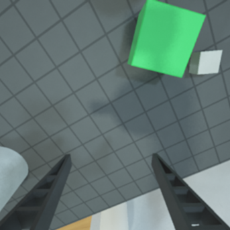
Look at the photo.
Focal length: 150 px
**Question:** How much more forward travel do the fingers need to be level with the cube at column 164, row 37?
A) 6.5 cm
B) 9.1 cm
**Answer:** A

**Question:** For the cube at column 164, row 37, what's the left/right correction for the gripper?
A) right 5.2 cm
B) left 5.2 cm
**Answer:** A

